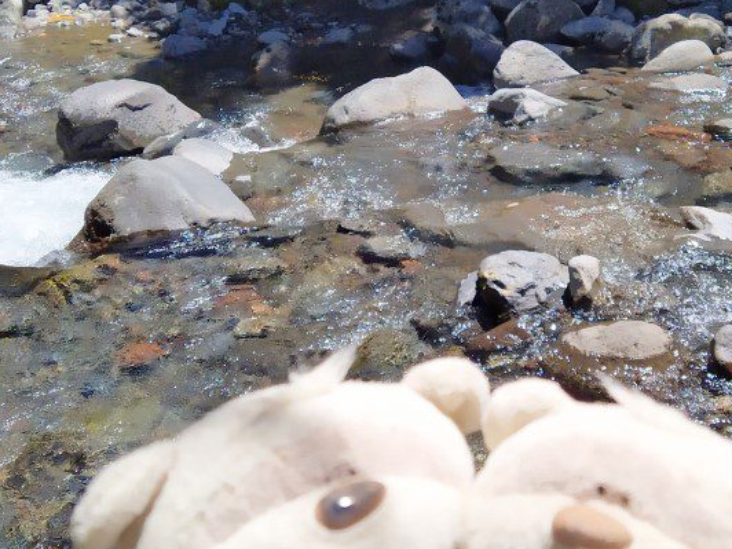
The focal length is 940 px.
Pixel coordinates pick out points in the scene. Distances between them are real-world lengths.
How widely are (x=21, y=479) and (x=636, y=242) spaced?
3.47m

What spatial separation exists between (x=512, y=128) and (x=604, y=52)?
264cm

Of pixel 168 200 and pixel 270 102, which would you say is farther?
pixel 270 102

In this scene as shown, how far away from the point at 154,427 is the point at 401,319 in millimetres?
1373

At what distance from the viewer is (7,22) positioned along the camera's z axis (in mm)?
12974

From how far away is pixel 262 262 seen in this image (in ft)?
18.5

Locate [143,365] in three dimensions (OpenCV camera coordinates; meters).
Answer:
(-1.05, 0.43, 4.61)

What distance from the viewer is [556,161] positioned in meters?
6.85

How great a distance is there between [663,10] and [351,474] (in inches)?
407

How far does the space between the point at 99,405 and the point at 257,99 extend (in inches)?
230

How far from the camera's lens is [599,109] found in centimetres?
793

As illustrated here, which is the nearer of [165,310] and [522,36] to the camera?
[165,310]

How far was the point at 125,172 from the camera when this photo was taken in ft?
21.0

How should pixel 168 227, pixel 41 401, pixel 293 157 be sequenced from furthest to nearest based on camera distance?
pixel 293 157 → pixel 168 227 → pixel 41 401

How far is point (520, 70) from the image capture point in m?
8.86

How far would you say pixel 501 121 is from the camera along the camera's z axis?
7.91 metres

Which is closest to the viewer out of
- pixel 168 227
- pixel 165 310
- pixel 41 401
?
pixel 41 401

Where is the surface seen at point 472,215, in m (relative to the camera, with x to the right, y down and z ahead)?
(0.70, -0.39, 6.07)

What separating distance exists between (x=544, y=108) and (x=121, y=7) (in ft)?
26.4

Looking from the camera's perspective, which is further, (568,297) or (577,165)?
(577,165)

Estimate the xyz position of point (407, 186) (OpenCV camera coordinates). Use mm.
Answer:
(307, -631, 6697)

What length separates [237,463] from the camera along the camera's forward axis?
1276 millimetres

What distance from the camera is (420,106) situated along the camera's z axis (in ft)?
27.4
